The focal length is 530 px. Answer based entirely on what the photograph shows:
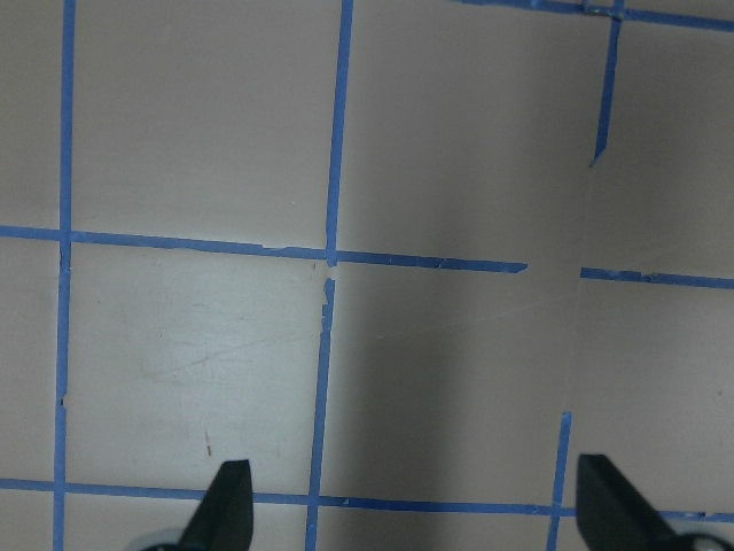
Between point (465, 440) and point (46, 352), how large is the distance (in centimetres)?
40.2

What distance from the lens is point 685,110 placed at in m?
0.496

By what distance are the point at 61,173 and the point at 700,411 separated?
647 millimetres

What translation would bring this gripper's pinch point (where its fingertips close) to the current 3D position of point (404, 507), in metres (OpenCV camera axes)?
(0.021, 0.169, 0.362)

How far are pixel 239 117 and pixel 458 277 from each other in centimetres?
24.7

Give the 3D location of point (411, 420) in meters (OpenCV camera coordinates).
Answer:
(0.040, 0.138, 0.514)

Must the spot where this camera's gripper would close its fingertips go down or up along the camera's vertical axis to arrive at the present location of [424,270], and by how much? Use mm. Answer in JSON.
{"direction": "up", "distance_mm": 64}

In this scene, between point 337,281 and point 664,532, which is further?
point 337,281

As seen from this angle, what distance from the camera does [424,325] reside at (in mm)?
505

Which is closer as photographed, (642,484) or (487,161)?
(487,161)

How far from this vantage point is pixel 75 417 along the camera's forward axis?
1.633 ft

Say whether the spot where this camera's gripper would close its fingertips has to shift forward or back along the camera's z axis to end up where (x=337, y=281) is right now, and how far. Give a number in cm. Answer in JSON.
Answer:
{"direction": "forward", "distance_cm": 33.6}

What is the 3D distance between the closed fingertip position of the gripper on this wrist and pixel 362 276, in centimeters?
34.2

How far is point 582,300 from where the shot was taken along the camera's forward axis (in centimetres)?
51.0

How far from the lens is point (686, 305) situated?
0.516 meters

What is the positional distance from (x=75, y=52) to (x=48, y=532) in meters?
0.446

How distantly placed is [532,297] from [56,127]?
0.460m

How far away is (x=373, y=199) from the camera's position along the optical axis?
1.609 ft

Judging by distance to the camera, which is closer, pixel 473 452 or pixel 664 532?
pixel 664 532

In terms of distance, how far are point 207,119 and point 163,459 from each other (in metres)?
0.320

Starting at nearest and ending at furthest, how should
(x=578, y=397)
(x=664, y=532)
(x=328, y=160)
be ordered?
(x=664, y=532) → (x=328, y=160) → (x=578, y=397)

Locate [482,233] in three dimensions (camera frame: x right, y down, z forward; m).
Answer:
(0.105, -0.041, 0.498)

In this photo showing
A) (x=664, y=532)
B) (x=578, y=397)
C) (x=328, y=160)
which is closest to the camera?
(x=664, y=532)

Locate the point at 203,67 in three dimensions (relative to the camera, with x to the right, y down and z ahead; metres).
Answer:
(-0.148, -0.186, 0.471)

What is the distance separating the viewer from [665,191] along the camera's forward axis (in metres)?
0.503

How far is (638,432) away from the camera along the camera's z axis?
1.728 feet

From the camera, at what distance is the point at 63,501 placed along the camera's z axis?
1.657 feet
